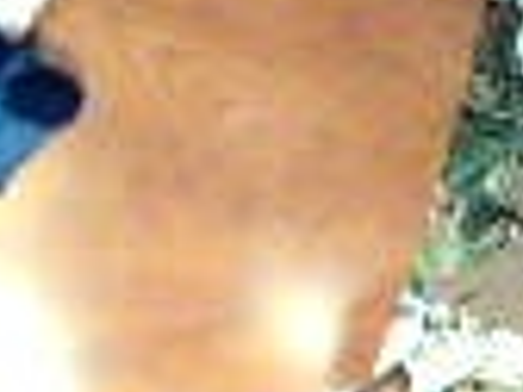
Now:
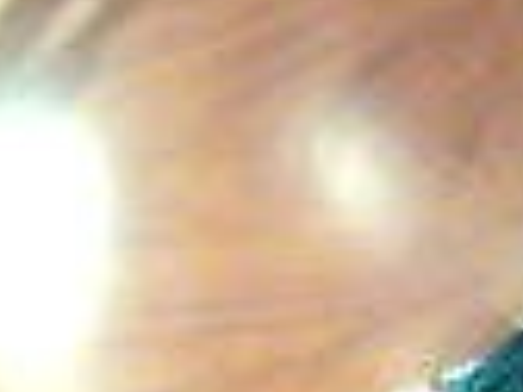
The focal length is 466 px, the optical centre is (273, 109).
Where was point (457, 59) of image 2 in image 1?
[217, 177]
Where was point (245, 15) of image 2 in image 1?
[131, 166]
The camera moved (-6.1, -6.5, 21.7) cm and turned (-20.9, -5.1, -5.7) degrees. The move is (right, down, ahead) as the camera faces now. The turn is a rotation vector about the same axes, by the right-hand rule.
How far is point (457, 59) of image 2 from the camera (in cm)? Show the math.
In image 1: (217, 177)
Lens distortion: too large to triangulate
Depth by eye ≈ 12.4 cm
